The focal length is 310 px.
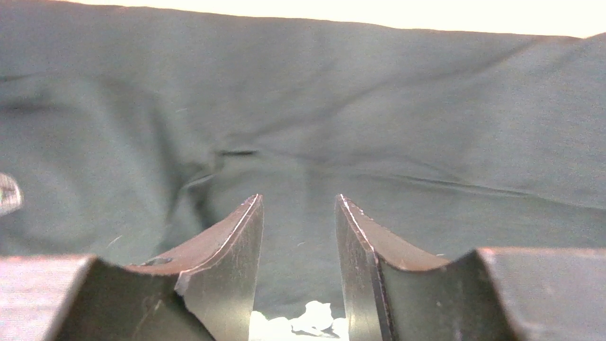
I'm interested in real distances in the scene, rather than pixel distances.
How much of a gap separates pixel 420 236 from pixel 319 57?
150 millimetres

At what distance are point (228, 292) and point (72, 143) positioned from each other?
0.232 m

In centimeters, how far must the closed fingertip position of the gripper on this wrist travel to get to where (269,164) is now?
8.5

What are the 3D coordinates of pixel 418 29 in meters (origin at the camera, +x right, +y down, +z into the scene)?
(0.081, -0.095, 0.205)

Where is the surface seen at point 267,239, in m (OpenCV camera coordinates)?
(-0.024, 0.053, 0.233)

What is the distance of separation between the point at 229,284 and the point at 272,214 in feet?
0.500

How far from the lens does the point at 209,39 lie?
0.710 ft

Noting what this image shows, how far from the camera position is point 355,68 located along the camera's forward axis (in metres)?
0.213

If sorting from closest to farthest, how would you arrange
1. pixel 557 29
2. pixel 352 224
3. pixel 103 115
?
pixel 352 224 → pixel 557 29 → pixel 103 115

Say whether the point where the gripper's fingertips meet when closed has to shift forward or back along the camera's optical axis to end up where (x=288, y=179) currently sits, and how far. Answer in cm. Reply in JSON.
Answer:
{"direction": "forward", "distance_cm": 8.0}

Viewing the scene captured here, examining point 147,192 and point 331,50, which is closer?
point 331,50

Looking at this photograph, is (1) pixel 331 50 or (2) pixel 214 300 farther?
(1) pixel 331 50

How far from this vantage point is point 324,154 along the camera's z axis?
8.86 inches

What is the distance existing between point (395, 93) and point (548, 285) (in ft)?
0.651

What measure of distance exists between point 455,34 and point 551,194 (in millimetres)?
134

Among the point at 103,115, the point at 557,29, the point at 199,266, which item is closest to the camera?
the point at 199,266

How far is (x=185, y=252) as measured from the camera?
8.1cm

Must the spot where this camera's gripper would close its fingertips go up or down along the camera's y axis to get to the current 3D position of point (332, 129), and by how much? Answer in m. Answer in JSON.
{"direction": "up", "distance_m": 0.046}

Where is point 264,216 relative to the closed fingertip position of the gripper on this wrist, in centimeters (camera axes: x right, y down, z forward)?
(-2.5, 1.9, 8.2)

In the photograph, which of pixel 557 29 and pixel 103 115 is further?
pixel 103 115

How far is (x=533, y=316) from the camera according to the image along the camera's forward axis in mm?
30

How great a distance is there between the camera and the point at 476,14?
0.661ft

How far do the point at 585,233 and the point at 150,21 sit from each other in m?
0.351

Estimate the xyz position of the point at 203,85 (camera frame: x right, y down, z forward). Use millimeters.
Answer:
(-70, -62, 222)

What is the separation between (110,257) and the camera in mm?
249

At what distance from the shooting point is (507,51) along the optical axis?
0.669 feet

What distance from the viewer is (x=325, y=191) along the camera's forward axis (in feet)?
0.751
